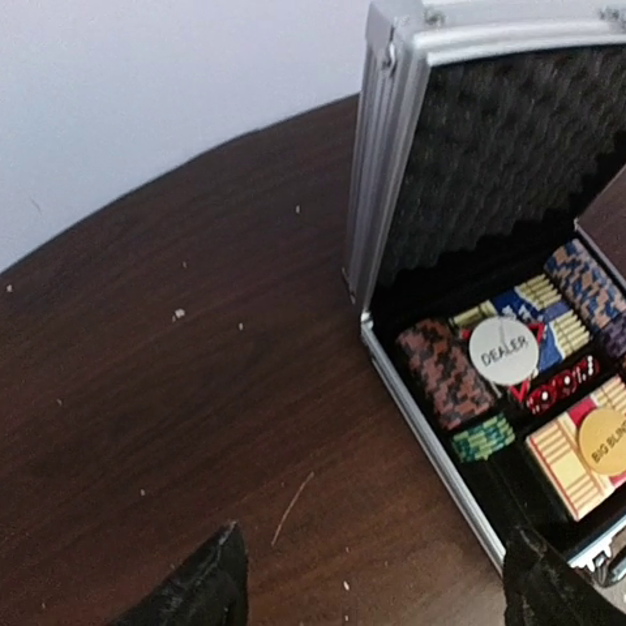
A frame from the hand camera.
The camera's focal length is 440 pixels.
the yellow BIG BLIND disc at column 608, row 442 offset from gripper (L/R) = right: 15.3 centimeters
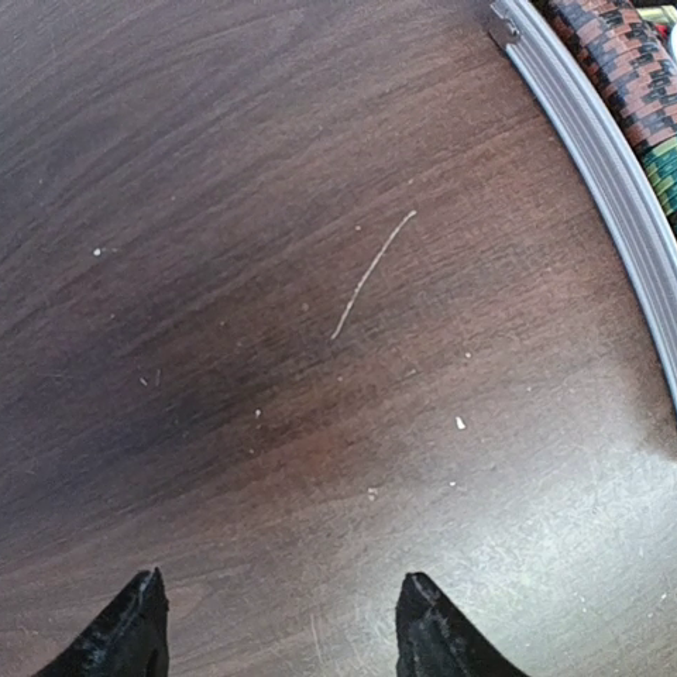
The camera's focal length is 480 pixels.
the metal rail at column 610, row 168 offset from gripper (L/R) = right: 11.8 centimeters
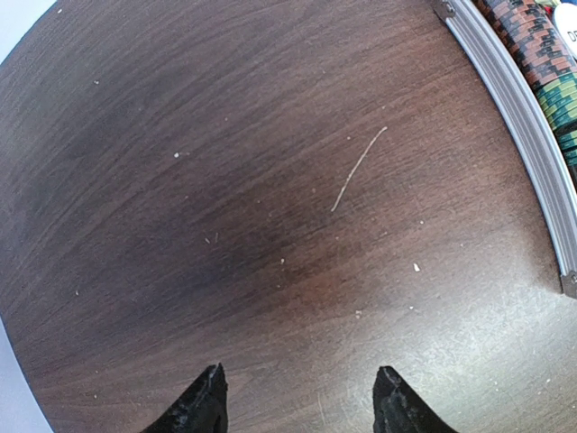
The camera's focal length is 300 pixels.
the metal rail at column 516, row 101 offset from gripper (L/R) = right: 11.7 centimeters
